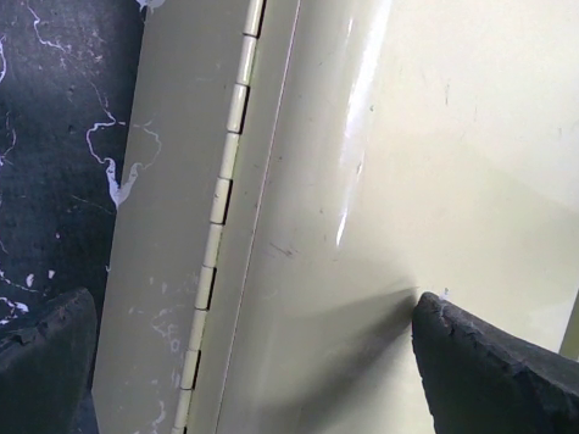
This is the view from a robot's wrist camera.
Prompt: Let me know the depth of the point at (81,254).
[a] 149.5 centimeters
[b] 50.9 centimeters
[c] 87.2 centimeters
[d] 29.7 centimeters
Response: [d] 29.7 centimeters

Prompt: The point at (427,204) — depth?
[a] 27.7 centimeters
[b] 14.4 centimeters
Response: [b] 14.4 centimeters

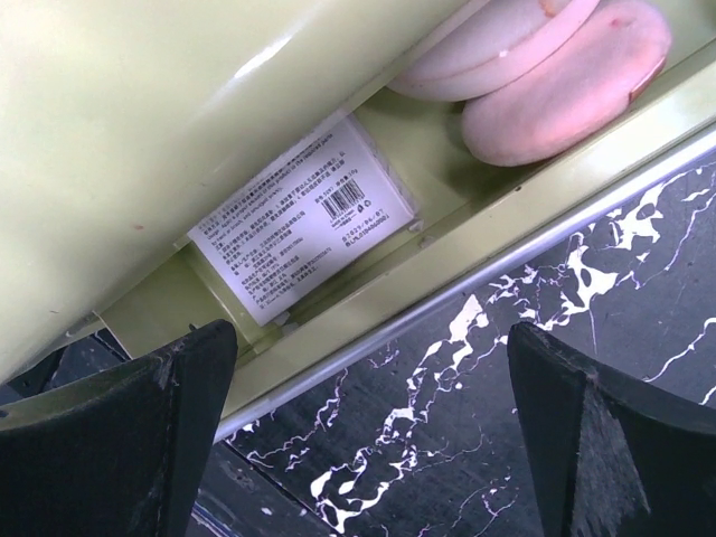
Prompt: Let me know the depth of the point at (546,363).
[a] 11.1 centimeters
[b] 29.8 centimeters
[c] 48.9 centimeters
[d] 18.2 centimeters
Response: [a] 11.1 centimeters

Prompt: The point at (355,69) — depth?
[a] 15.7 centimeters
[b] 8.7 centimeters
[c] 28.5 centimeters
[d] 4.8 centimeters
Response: [b] 8.7 centimeters

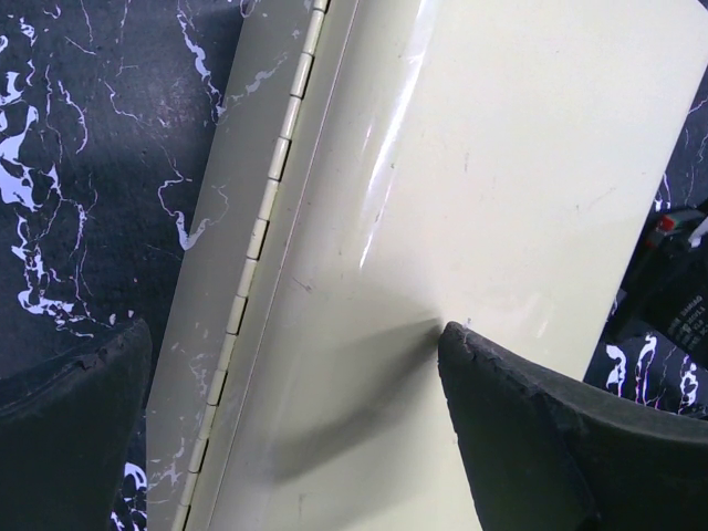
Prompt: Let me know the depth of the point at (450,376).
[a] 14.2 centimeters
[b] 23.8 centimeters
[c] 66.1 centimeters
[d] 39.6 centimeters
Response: [a] 14.2 centimeters

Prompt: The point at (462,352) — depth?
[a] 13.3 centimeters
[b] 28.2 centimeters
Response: [a] 13.3 centimeters

